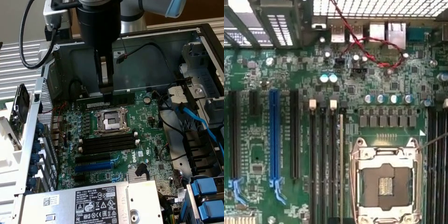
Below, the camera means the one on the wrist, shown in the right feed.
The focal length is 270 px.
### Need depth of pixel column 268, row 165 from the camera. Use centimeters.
27.3

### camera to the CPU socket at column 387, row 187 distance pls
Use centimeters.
28.1

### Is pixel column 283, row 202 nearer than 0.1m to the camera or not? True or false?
false

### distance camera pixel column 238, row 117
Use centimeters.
26.7

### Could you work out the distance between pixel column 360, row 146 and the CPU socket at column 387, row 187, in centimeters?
5.2

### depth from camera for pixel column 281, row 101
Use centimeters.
27.4

